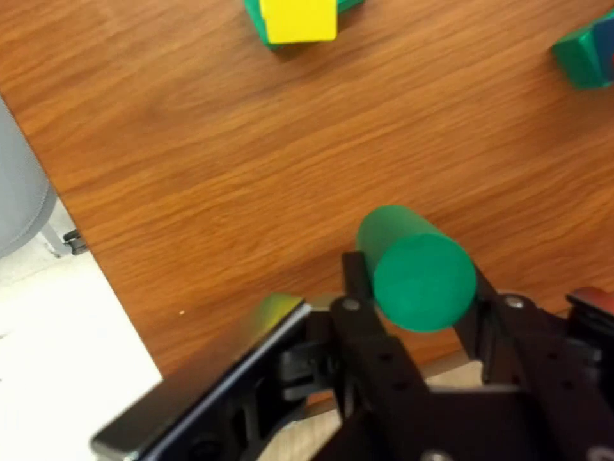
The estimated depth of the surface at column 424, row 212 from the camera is 273 mm.
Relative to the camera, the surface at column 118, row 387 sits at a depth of 1159 mm.
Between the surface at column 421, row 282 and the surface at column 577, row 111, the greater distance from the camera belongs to the surface at column 577, row 111.
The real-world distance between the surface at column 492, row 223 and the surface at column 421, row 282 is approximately 153 mm.
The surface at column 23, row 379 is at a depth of 1161 mm.
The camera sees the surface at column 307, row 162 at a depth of 270 mm.
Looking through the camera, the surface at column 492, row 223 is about 272 mm away.
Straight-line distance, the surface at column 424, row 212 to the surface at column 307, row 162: 74 mm.
